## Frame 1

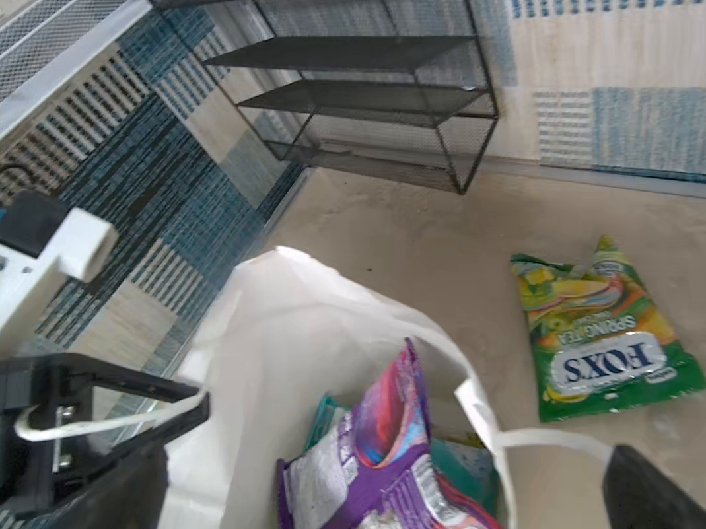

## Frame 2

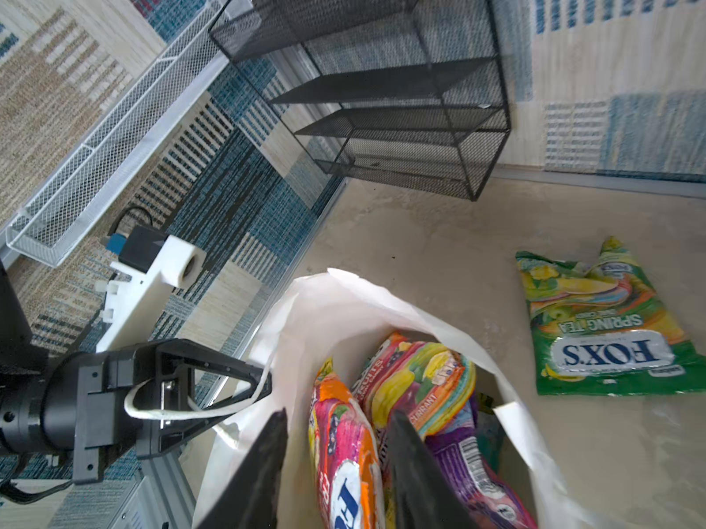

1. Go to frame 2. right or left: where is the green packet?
right
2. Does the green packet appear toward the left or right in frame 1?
right
